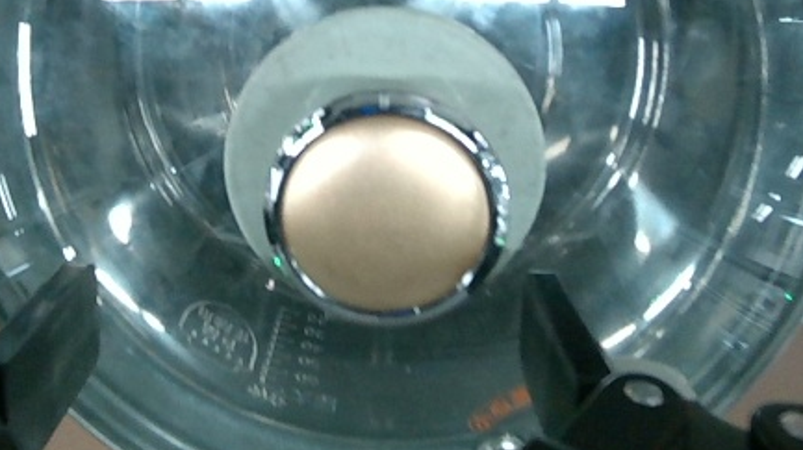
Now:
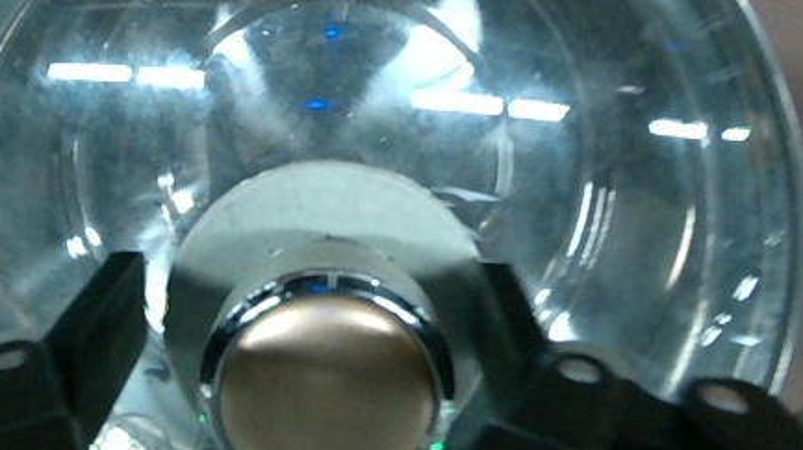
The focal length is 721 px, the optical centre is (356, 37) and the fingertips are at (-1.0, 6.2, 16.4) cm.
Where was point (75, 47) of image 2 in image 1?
out of view
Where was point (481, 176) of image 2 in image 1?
[532, 59]
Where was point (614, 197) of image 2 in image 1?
[668, 74]
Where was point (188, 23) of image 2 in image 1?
out of view
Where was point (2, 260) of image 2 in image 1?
[85, 176]
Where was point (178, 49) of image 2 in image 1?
out of view
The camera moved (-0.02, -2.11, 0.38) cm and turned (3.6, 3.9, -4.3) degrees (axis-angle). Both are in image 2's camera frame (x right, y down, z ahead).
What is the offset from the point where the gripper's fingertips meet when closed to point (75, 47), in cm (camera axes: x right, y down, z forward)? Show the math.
In image 1: out of view, so can't triangulate
Depth ≈ 19.8 cm
Right of the camera = (x − centre x) × depth ÷ focal length = (75 − 356) × 19.8 ÷ 721 = -7.7 cm
Down from the camera = (y − centre y) × depth ÷ focal length = (47 − 37) × 19.8 ÷ 721 = 0.3 cm
Offset = (right, down, depth) − fingertips = (-7.7, 0.3, 19.8) − (-1.0, 6.2, 16.4) = (-6.7, -5.9, 3.4) cm
Would closing now pinch that exact spot? no
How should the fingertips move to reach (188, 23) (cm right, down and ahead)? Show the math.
In image 1: out of view, so can't triangulate
Depth ≈ 20.6 cm
Right of the camera = (x − centre x) × depth ÷ focal length = (188 − 356) × 20.6 ÷ 721 = -4.8 cm
Down from the camera = (y − centre y) × depth ÷ focal length = (23 − 37) × 20.6 ÷ 721 = -0.4 cm
Offset = (right, down, depth) − fingertips = (-4.8, -0.4, 20.6) − (-1.0, 6.2, 16.4) = (-3.8, -6.6, 4.2) cm
Would closing now pinch that exact spot? no
